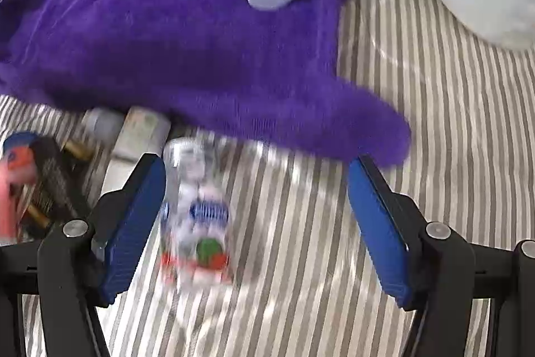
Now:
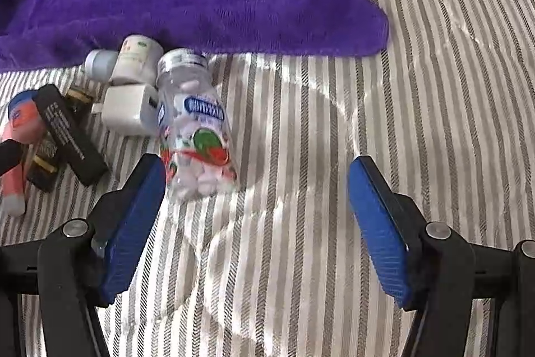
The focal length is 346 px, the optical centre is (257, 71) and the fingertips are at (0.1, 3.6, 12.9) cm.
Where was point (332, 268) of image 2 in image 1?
out of view
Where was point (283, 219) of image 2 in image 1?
[273, 319]
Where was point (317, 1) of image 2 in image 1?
[343, 114]
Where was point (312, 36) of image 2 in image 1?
[331, 145]
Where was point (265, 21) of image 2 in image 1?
[284, 126]
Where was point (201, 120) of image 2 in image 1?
[205, 224]
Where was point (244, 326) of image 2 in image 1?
out of view
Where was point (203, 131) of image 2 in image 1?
[207, 241]
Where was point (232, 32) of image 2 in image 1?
[246, 127]
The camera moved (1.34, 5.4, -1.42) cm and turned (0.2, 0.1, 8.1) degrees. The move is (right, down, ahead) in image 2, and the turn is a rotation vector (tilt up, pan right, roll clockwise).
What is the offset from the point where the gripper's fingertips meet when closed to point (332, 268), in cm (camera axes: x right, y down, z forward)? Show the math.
Match in image 1: out of view, so can't triangulate
Estimated depth ≈ 14.3 cm
Right of the camera ≈ 3.6 cm
Down from the camera ≈ 9.3 cm
From the fingertips = (right, down, depth) − fingertips = (3.6, 9.3, 14.3) − (0.1, 3.6, 12.9) = (3.5, 5.7, 1.4) cm
If I closed now, would that point be between the fingertips? no
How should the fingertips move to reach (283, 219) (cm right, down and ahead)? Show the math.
Match in image 1: (273, 319)
Lens distortion: too large to triangulate
Estimated depth ≈ 16.1 cm
Right of the camera ≈ 1.3 cm
Down from the camera ≈ 7.4 cm
From the fingertips = (right, down, depth) − fingertips = (1.3, 7.4, 16.1) − (0.1, 3.6, 12.9) = (1.2, 3.8, 3.2) cm
If I closed now, would that point be between the fingertips? no
